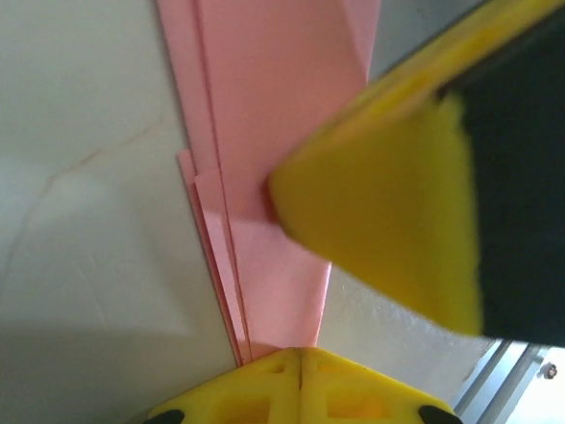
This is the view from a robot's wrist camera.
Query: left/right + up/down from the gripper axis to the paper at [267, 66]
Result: left 0.7 centimetres, up 6.8 centimetres
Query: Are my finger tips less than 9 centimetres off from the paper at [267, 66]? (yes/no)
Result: yes
